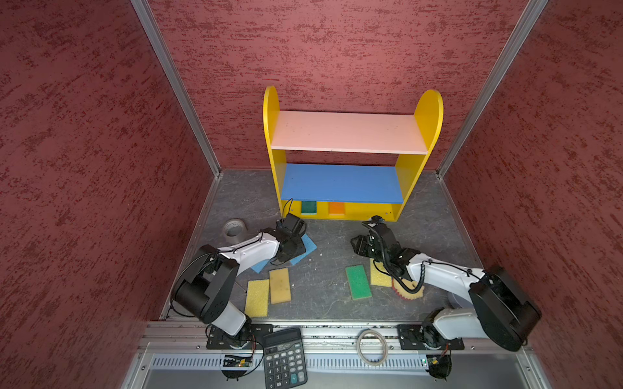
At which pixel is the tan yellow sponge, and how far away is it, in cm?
(279, 279), 85.8 cm
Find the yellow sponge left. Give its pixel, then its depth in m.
(257, 305), 0.803 m
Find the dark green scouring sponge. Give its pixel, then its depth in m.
(309, 208), 1.056 m
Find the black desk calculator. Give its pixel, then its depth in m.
(283, 349), 0.706 m
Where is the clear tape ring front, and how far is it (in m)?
(364, 360), 0.699 m
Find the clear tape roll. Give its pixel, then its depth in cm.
(233, 228), 101.1 cm
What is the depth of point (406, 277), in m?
0.642
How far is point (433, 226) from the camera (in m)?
1.032
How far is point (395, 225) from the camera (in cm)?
103.9
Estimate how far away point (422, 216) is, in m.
1.066
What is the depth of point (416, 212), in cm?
107.9
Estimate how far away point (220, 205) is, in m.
1.100
